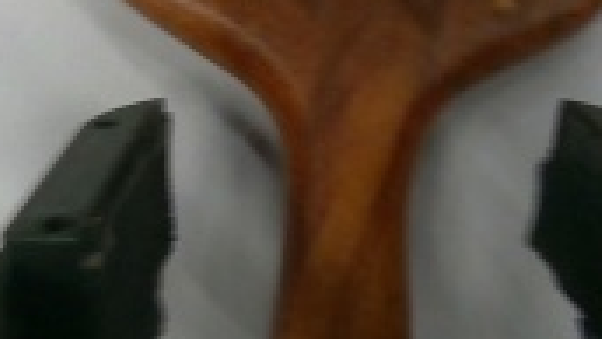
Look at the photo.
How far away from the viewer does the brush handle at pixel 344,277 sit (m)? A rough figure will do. 0.09
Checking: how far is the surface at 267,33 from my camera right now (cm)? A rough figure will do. 9
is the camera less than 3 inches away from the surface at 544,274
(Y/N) N
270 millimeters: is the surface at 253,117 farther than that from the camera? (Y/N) N
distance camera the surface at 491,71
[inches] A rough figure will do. 4
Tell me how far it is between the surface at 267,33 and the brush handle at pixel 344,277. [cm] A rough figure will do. 3
